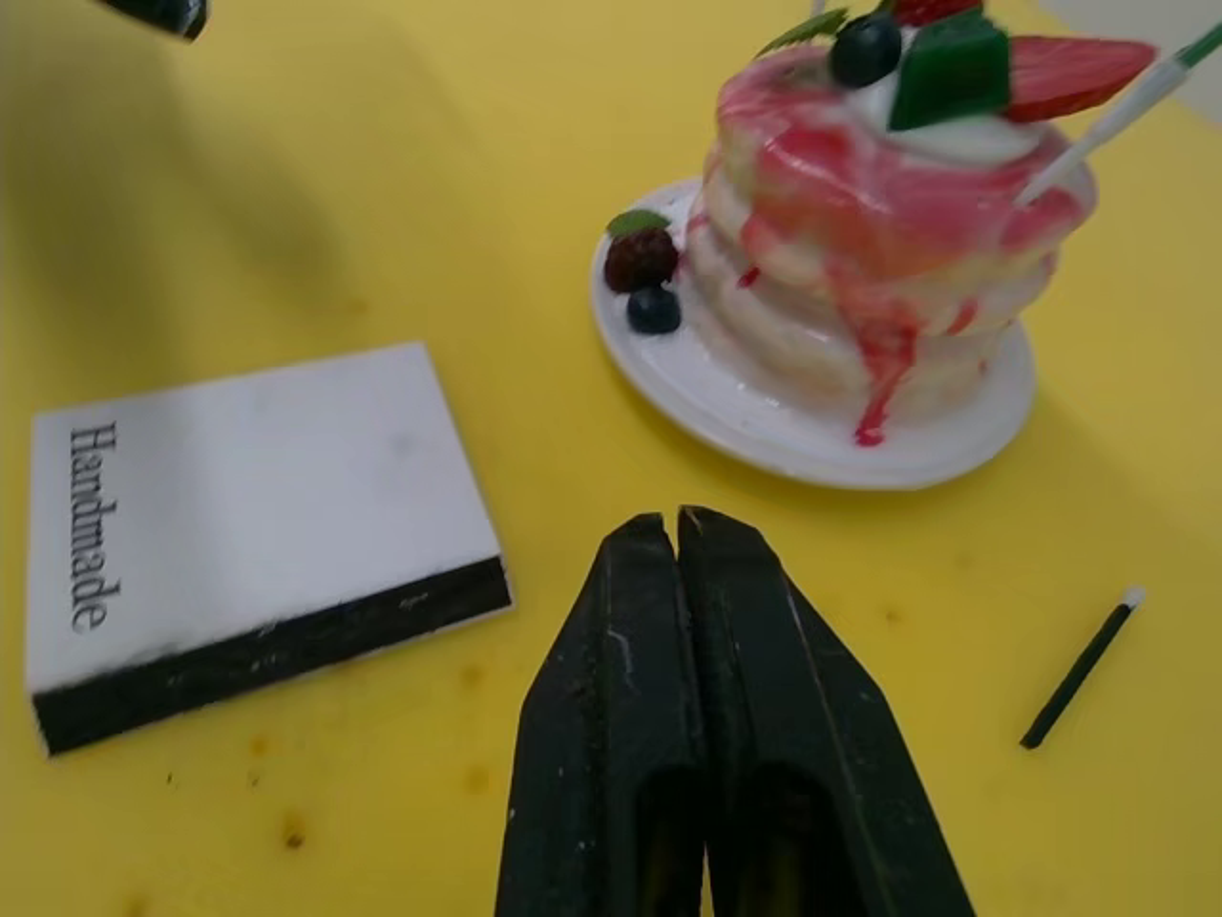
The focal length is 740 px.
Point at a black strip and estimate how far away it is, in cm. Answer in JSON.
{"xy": [107, 705], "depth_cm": 12.9}
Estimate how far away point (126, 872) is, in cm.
11.8
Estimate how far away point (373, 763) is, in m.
0.132
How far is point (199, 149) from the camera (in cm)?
22.7
